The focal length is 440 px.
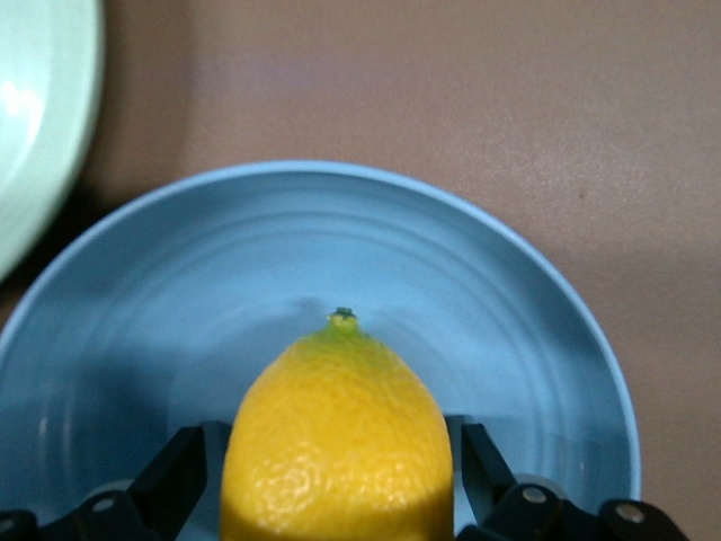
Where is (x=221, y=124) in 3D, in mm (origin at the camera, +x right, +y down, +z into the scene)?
(-46, -48, 140)

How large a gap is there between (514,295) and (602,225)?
44mm

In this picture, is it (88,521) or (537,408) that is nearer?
(88,521)

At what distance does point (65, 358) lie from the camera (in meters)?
0.13

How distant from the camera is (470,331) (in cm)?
13.7

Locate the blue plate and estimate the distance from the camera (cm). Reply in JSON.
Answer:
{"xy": [473, 272], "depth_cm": 12.9}

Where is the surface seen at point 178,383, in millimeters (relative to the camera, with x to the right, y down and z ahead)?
(-61, 37, 145)

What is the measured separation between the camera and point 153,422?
14.7cm

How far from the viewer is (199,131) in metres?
0.14

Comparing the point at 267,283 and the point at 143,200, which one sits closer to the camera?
the point at 143,200

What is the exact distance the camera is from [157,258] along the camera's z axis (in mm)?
130

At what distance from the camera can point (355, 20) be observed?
135mm

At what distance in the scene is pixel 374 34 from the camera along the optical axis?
136 mm

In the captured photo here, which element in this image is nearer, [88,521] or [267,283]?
[88,521]

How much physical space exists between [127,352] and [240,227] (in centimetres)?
5.6

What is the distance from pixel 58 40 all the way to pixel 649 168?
0.604 ft

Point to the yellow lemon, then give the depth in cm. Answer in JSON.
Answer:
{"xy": [339, 441], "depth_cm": 9.6}

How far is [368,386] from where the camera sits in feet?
0.34

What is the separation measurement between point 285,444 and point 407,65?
0.12 metres
